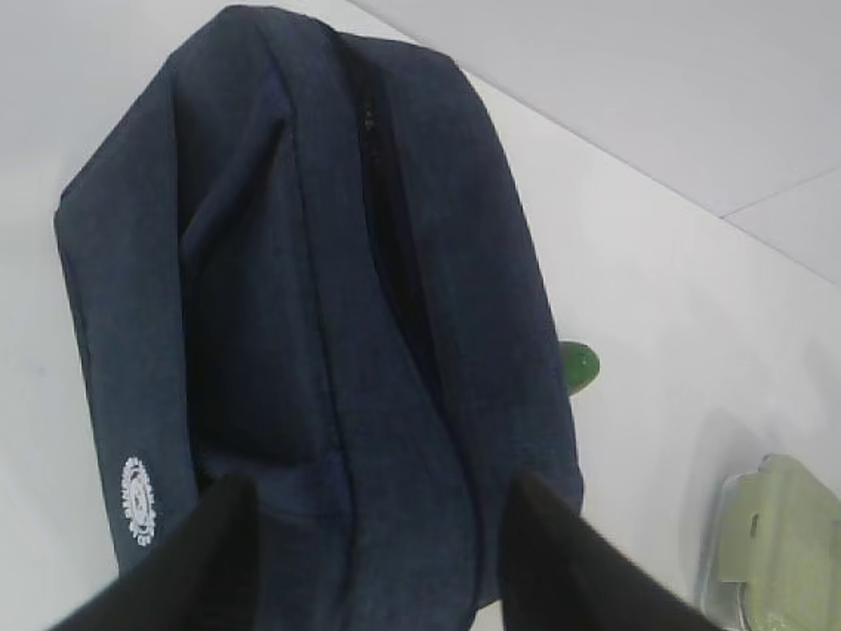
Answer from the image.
Operator: How should I move, left or right, to get my gripper in line with the box seen at x=782, y=569?
Options: right | left
Robot: right
